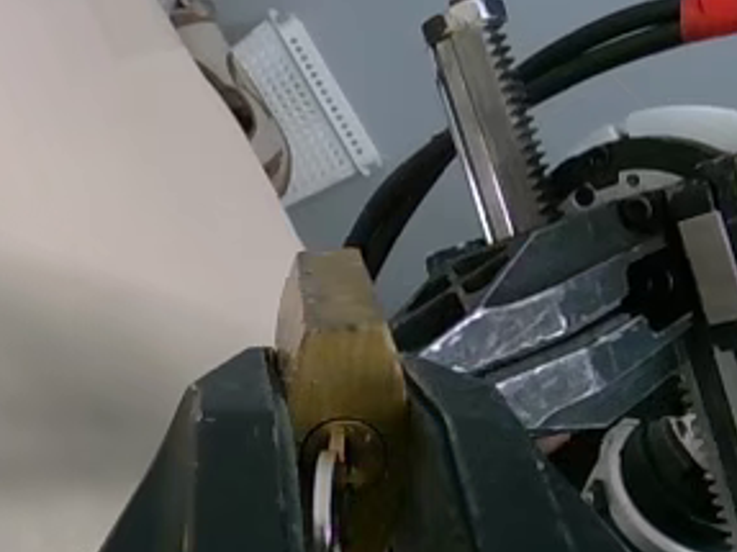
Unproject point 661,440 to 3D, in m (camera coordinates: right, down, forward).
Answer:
(0.097, 0.055, 0.348)

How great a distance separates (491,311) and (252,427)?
0.079 meters

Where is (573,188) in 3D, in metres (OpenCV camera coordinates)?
(0.038, -0.016, 0.195)

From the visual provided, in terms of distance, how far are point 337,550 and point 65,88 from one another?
0.422m

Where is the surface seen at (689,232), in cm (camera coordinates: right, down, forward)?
(5.3, -0.7, 17.6)

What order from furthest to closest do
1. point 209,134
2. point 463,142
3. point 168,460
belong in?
point 209,134
point 463,142
point 168,460

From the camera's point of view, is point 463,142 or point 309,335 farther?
point 463,142

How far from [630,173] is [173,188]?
35.9 centimetres

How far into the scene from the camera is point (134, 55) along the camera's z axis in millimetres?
563

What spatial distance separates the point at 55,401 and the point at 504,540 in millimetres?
291

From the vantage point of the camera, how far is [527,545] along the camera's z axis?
70mm

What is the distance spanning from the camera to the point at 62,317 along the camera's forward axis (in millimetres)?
366

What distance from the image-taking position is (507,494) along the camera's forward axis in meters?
0.075

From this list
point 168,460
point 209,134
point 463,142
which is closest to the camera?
point 168,460

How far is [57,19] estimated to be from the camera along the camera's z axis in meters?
0.491

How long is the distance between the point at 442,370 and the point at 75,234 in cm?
33.4

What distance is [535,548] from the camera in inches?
2.77

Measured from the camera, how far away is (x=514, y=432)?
8.4cm

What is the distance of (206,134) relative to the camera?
1.987ft

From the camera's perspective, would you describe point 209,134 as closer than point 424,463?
No

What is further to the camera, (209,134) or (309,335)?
(209,134)

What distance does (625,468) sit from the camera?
35.4 cm

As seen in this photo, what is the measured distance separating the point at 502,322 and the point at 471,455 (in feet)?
0.259
